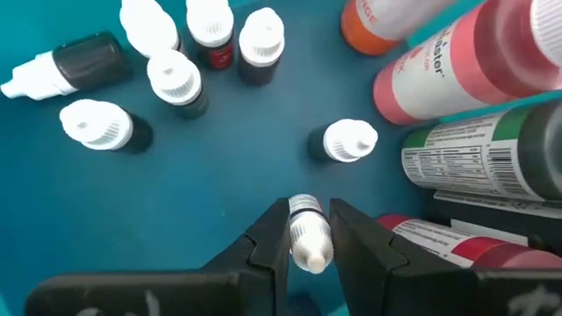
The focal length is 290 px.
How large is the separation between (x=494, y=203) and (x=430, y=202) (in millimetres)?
38

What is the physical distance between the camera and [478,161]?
0.107m

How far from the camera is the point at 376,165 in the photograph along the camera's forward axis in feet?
0.513

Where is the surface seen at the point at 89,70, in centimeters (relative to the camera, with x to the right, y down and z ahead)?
(-8.2, -3.8, 12.0)

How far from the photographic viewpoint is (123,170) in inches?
5.40

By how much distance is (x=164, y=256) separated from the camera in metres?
0.140

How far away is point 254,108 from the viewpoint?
14.7 cm

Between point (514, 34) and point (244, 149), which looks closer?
point (514, 34)

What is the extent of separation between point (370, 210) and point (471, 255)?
2.45 inches

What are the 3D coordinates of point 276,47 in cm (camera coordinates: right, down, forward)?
(-0.2, -4.4, 11.3)

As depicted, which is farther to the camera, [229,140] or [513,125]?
[229,140]

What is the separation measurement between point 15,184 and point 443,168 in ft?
0.637

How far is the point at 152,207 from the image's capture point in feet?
0.457

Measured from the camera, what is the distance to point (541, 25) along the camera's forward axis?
0.242 feet

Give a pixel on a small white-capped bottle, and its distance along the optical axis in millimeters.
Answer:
[306, 239], 93 millimeters

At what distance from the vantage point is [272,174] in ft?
0.487

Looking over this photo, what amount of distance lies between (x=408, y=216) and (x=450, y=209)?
20mm

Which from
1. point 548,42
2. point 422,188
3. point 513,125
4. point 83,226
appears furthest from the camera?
point 422,188
